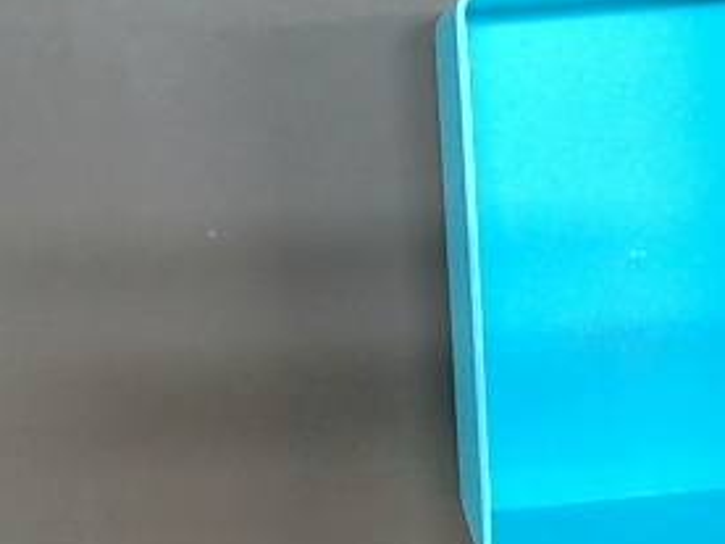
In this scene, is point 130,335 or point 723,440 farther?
point 723,440

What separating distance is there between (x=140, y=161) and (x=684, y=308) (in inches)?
13.06

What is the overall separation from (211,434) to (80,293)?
0.12m

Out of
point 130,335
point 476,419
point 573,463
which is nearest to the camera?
point 476,419

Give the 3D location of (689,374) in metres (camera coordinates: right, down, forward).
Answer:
(0.193, 0.061, 0.634)

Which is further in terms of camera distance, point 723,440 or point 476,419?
point 723,440

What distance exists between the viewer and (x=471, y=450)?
21.82 inches

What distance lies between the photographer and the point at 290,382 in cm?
60.8

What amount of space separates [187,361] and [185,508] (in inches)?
3.64

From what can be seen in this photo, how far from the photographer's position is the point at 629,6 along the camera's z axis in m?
0.58

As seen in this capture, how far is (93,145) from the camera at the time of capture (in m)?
0.57

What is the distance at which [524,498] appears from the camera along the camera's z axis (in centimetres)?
63.7

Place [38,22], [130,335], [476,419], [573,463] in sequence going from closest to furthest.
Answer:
1. [476,419]
2. [38,22]
3. [130,335]
4. [573,463]

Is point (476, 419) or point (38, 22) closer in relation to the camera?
point (476, 419)

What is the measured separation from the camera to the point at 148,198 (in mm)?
576

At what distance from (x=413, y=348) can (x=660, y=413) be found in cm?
15.6

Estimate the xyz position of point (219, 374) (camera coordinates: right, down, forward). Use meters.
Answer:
(-0.086, 0.061, 0.602)

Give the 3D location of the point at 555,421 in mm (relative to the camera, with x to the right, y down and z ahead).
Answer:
(114, 89, 630)

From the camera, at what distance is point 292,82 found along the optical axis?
1.882 feet

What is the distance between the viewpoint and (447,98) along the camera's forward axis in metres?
0.55

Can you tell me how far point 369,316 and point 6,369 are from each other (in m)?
0.22

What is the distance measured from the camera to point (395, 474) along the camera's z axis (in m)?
0.63

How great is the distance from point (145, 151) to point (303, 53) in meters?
0.10
